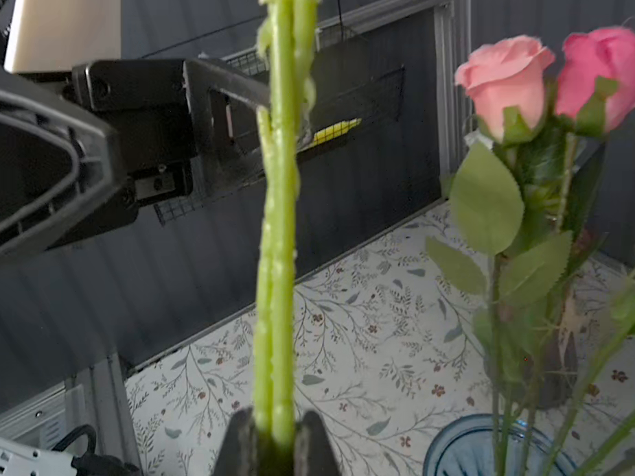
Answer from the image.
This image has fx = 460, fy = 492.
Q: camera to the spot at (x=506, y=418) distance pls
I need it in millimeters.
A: roughly 349 mm
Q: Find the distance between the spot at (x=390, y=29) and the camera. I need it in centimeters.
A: roughly 77.0 cm
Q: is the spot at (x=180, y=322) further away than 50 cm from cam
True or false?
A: true
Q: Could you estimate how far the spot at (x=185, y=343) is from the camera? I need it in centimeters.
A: roughly 83.6 cm
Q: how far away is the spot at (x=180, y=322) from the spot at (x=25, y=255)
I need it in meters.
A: roughly 0.708 m
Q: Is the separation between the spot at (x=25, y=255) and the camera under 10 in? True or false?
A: true
